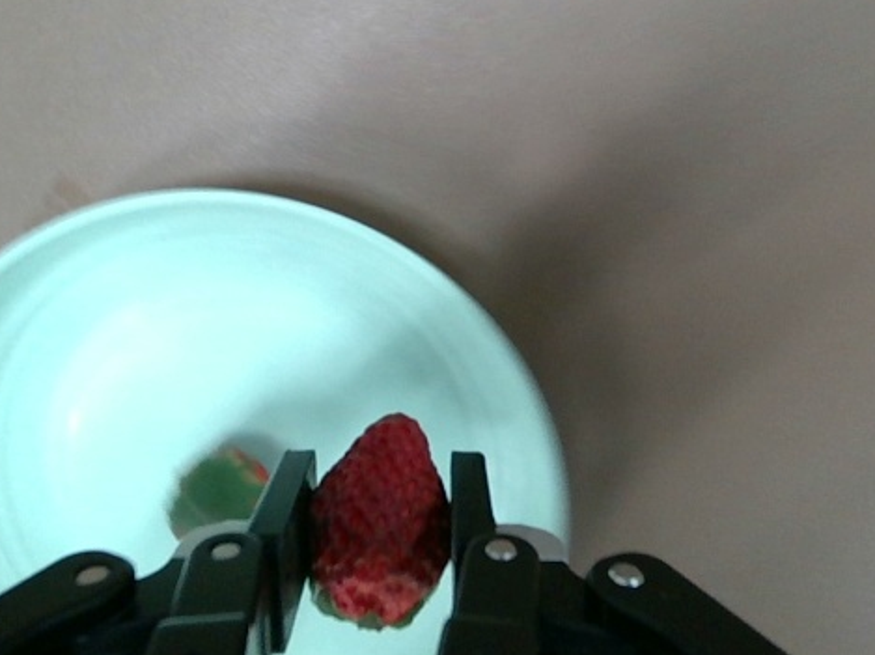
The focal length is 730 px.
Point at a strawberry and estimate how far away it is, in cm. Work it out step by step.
Position in the image: (379, 506)
Edges: (378, 423), (383, 626)
Size in the image = sqrt((383 - 378)**2 + (626 - 423)**2) = 203 px
Actual size ~ 3.8 cm
Depth = focal length * actual size / size in the image = 730 * 3.8 / 203 = 13.7 cm
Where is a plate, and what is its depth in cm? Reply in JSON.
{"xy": [165, 325], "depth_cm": 22.3}
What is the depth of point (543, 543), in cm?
12.9
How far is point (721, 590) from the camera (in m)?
0.243
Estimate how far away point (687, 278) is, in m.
0.222
